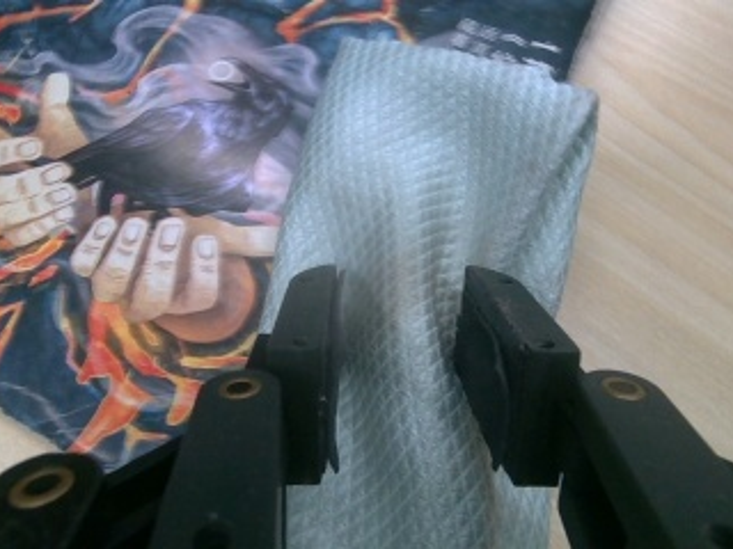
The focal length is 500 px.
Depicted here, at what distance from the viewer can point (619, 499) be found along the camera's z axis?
2.09 inches

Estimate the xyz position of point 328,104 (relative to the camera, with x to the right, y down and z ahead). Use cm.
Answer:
(-0.8, -3.8, 11.0)

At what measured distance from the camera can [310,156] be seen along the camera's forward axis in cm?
10.6

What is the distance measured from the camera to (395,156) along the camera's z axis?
99 mm

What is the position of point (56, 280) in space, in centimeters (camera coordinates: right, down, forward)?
(-7.6, 0.1, 11.9)

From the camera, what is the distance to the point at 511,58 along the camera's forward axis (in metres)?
0.15

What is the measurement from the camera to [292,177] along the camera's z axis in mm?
127

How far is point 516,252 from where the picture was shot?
100 mm

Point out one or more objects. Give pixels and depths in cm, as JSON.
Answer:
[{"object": "cloth", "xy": [431, 229], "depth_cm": 9.5}]

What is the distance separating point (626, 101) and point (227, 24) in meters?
0.12

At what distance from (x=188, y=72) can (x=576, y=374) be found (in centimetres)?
12.8

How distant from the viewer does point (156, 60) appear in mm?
141

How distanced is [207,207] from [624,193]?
0.12 meters

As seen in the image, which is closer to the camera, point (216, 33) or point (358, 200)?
point (358, 200)

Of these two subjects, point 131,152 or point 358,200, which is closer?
point 358,200

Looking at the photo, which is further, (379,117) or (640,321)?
(640,321)

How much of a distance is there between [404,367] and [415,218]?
0.03 metres

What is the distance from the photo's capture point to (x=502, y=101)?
4.06 inches
